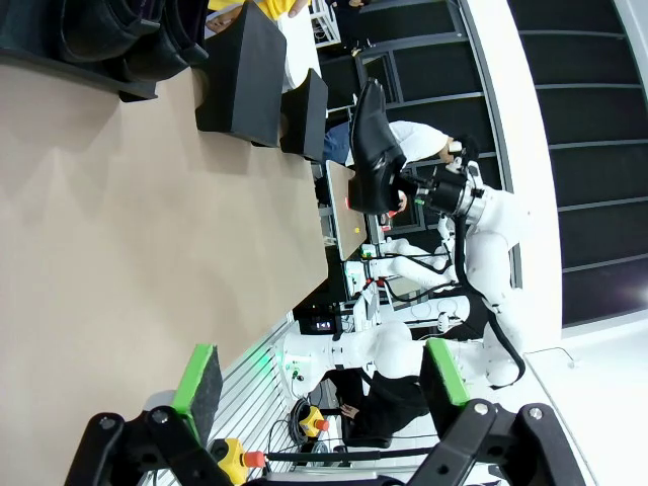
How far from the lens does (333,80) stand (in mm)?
4770

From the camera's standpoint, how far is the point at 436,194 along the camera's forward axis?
0.709m

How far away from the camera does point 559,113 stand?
359.5cm

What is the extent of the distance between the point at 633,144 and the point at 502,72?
1.972 m

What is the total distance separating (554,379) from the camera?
325.8 centimetres

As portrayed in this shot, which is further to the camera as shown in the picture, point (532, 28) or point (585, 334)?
point (585, 334)

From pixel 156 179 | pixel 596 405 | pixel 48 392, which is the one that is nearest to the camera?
pixel 48 392

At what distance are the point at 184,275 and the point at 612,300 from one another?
16.934ft

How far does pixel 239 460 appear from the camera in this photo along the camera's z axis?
2.119ft

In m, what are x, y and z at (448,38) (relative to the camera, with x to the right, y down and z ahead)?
(1.635, -2.751, 4.090)

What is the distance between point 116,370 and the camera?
333 mm

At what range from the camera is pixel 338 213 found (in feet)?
7.022

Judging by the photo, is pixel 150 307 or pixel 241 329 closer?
pixel 150 307

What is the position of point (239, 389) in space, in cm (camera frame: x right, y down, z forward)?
(-20.3, 34.0, 82.9)

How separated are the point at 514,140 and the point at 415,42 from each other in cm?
184.0

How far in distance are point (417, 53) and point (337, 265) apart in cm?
366.7

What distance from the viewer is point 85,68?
0.831 feet

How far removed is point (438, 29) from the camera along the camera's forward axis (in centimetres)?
411.6

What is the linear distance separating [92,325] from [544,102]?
477.7 centimetres

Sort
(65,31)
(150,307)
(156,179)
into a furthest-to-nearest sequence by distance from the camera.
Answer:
(156,179)
(150,307)
(65,31)

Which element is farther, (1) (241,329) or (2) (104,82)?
(1) (241,329)

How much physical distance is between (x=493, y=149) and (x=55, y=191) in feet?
15.491

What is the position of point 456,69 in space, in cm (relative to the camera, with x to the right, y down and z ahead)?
(172.2, -232.6, 417.0)
